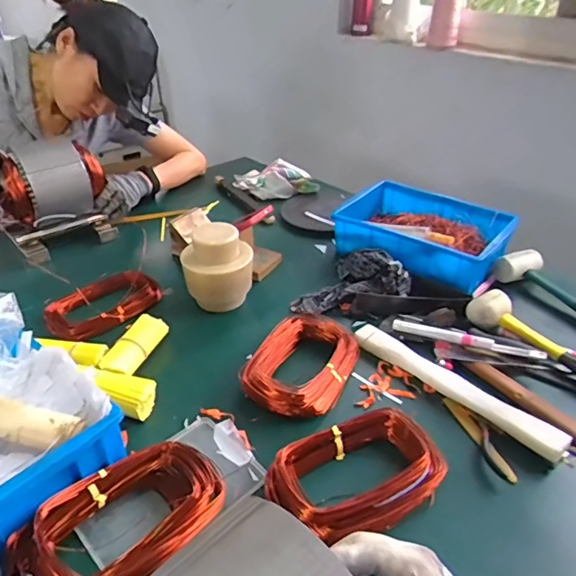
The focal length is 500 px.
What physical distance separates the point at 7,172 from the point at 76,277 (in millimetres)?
227

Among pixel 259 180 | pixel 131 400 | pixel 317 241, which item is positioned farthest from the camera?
pixel 259 180

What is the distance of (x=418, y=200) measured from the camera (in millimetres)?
1040

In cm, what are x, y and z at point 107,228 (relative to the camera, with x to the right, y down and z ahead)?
(-37.2, -12.4, 102.5)

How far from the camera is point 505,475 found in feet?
1.824

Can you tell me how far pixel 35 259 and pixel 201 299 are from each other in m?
0.390

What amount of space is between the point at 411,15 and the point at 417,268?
0.942 meters

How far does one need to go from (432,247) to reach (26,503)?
684 millimetres

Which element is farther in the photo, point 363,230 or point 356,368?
point 363,230

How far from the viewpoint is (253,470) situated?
56.1 centimetres

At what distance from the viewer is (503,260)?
88.4 centimetres

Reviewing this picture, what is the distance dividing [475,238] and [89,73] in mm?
834

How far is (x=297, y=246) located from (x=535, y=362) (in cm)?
52.0

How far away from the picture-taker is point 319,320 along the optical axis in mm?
744

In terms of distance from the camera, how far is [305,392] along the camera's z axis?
62.4 centimetres

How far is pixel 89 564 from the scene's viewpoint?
46.8 cm

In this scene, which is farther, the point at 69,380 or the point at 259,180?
the point at 259,180

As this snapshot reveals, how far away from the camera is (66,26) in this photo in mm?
1021

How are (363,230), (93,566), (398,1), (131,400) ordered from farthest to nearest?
(398,1), (363,230), (131,400), (93,566)

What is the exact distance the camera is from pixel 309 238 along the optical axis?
1043 millimetres

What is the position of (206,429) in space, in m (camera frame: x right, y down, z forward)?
(-0.100, 0.173, 0.607)

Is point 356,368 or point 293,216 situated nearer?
point 356,368

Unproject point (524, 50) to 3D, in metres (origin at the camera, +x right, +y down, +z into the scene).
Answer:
(0.669, -0.671, 1.403)
